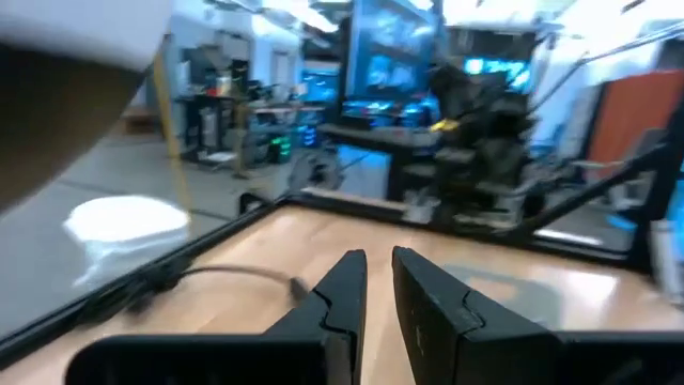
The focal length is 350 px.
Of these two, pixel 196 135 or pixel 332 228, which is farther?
pixel 196 135

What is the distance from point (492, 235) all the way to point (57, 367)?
2.307 ft

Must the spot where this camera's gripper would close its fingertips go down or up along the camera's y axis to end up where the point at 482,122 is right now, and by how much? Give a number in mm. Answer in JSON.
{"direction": "up", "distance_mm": 141}

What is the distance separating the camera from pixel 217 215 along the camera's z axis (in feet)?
9.15

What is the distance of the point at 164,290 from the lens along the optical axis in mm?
410

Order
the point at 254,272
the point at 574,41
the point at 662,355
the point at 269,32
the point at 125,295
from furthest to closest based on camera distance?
the point at 269,32 > the point at 574,41 > the point at 254,272 > the point at 125,295 > the point at 662,355

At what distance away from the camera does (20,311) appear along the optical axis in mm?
1475

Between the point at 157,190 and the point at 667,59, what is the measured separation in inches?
187.91

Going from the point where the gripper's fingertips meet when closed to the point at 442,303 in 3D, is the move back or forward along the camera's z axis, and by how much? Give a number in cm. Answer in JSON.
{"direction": "back", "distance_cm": 4.0}

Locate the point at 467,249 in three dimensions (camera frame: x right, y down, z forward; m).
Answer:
(0.239, 0.105, 0.672)

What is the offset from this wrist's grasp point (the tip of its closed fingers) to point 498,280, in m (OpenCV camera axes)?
(0.169, 0.080, 0.291)

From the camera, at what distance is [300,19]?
4.87 m

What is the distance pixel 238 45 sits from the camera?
4.39 meters

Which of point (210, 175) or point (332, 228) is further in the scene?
point (210, 175)

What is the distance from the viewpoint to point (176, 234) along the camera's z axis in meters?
1.16

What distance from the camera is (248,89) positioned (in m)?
4.19

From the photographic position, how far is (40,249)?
6.498 ft

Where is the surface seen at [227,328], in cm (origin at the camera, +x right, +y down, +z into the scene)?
(-13.0, 14.7, 38.2)

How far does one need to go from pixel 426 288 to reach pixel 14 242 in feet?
9.16

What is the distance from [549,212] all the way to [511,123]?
27.5 cm

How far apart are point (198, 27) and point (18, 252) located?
355.4 centimetres

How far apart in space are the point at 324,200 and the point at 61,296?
153.8 cm

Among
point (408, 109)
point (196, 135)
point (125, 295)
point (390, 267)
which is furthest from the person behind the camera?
point (196, 135)

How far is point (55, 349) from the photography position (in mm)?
327

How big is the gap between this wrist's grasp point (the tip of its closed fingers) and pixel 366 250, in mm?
514

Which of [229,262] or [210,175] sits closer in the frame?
[229,262]

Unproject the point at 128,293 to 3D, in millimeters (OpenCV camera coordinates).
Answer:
(-237, 107, 376)
